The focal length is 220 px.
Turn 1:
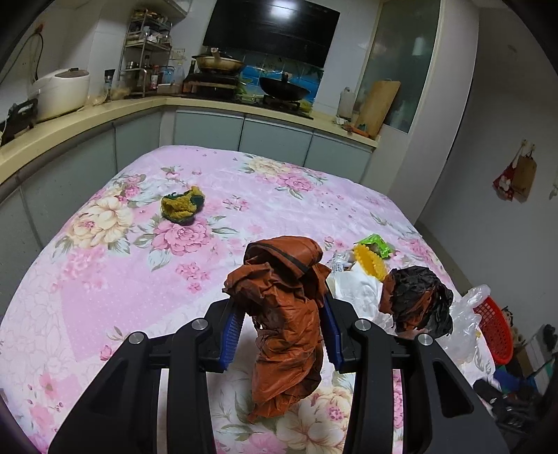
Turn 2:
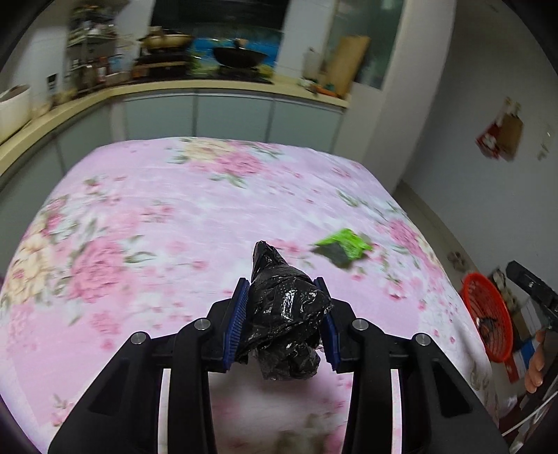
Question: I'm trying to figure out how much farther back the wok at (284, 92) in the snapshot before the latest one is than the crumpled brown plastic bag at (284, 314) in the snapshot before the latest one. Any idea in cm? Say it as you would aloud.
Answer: Ninety-six centimetres

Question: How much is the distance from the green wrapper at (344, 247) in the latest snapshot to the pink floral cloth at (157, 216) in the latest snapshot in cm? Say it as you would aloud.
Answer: Twenty-two centimetres

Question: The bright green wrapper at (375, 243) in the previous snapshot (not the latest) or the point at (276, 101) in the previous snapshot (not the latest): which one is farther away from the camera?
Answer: The point at (276, 101) in the previous snapshot (not the latest)

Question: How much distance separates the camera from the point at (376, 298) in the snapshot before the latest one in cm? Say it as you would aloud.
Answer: Sixteen centimetres

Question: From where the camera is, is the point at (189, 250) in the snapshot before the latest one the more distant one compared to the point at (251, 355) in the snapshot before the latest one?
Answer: Yes

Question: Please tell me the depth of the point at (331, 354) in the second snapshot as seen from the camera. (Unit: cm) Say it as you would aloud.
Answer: Seven centimetres

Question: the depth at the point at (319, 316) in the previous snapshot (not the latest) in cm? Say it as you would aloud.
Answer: Ten centimetres

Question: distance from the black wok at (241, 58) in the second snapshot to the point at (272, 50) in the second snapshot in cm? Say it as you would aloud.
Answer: Forty-four centimetres

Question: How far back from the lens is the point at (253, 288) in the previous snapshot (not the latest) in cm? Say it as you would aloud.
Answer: Nine centimetres

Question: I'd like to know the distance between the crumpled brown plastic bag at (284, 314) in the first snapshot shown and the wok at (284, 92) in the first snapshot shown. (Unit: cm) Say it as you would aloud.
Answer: One hundred twenty-seven centimetres

